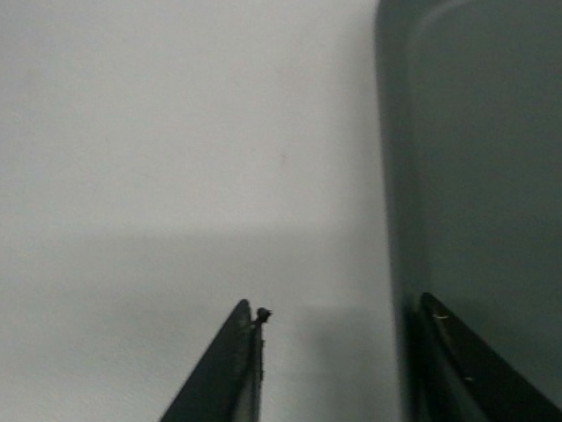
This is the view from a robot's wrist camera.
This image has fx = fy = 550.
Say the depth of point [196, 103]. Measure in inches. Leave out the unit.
6.1
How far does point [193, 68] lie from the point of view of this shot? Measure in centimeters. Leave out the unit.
16.0
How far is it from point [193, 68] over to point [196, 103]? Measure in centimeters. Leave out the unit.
1.3
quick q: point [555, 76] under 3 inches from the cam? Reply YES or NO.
NO
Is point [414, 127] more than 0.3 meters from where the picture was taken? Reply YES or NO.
NO
